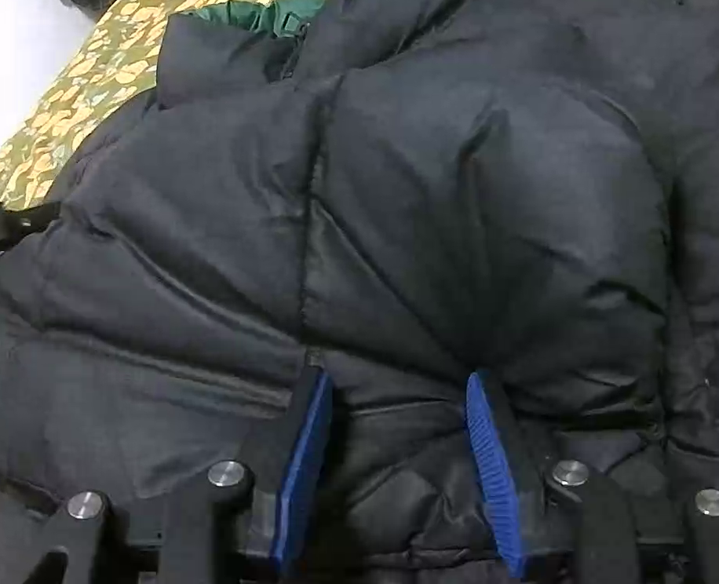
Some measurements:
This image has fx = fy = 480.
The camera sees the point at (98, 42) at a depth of 64.6 centimeters.
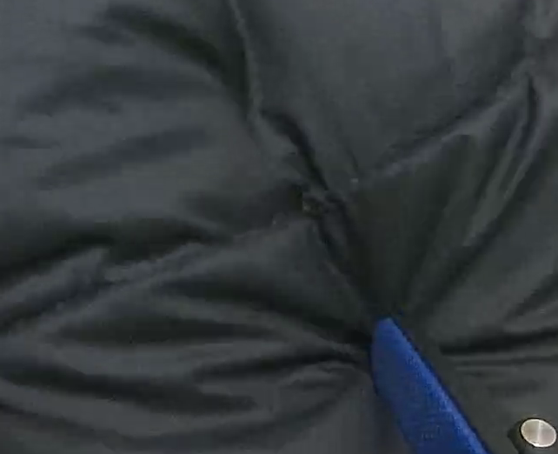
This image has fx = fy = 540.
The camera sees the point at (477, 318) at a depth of 11.5 centimeters.
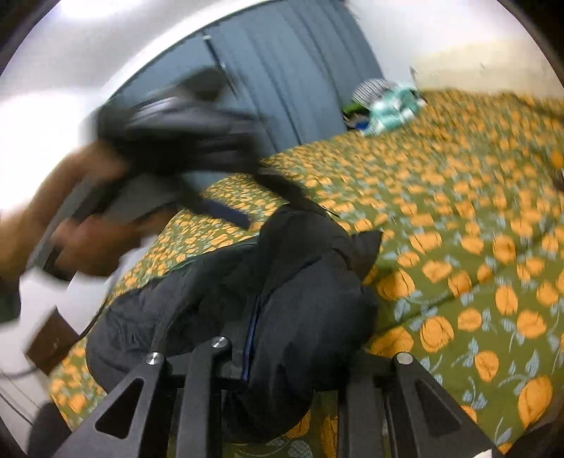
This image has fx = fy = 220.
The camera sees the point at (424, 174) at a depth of 45.7 centimeters.
